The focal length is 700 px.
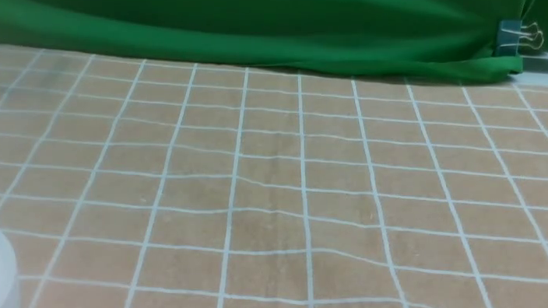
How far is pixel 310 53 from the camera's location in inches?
25.17

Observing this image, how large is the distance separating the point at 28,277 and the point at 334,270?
0.555 ft

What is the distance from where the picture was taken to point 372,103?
1.965 feet

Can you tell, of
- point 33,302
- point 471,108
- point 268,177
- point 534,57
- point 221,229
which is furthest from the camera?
point 534,57

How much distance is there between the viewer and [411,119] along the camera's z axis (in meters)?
0.579

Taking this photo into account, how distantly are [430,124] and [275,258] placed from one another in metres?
0.224

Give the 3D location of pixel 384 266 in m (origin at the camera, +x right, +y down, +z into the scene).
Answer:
(0.063, 0.065, 0.408)

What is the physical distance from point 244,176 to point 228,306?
132 millimetres

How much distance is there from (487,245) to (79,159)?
0.273m

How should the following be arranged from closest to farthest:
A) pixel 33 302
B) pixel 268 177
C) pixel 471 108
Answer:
1. pixel 33 302
2. pixel 268 177
3. pixel 471 108

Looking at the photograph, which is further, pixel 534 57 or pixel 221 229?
pixel 534 57

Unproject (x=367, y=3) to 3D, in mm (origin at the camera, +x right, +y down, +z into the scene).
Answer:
(79, -128, 615)

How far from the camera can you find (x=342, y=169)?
1.641 feet

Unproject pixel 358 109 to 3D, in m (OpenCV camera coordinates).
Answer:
(0.069, -0.037, 0.588)

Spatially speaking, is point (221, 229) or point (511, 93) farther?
point (511, 93)

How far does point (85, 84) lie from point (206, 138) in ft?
0.450

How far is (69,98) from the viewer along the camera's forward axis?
56.6 centimetres

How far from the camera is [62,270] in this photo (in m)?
0.380

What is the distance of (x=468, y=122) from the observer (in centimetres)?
58.1

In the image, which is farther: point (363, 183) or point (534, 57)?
point (534, 57)

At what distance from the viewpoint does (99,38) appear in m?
0.644

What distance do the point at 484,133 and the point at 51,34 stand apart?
1.275 feet

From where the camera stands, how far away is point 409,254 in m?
0.420
